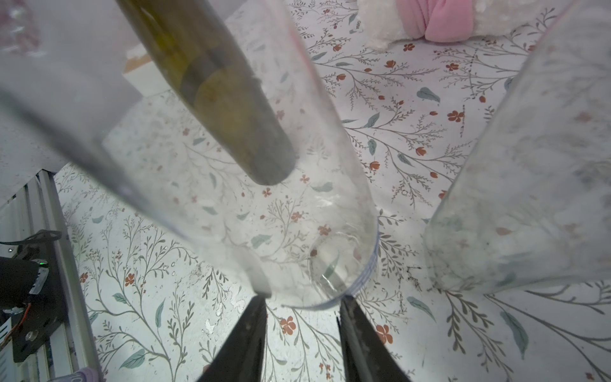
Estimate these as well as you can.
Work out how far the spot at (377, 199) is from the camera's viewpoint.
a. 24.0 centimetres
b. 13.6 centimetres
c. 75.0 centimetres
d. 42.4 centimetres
a.
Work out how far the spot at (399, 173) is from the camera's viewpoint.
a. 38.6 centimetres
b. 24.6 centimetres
b.
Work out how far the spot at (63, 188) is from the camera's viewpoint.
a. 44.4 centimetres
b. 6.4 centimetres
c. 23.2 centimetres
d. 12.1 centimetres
a.
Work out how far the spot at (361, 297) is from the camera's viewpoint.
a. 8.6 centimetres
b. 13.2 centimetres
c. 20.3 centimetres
c.
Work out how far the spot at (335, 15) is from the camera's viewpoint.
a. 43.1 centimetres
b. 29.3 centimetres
a.
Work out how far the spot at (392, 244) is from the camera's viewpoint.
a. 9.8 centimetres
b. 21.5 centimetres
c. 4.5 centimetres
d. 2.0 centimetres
b.
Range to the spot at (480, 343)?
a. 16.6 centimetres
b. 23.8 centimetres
a.
